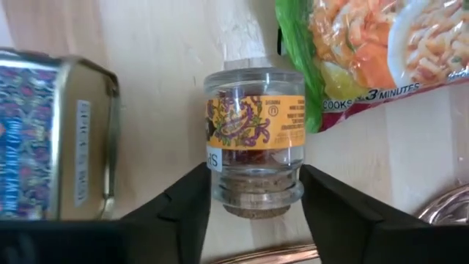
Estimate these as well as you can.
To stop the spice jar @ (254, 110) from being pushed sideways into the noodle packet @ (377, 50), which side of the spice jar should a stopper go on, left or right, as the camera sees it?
Right.
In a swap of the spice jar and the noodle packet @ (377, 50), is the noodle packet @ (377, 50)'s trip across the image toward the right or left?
Left.
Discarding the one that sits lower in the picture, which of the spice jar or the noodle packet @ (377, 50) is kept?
The noodle packet.
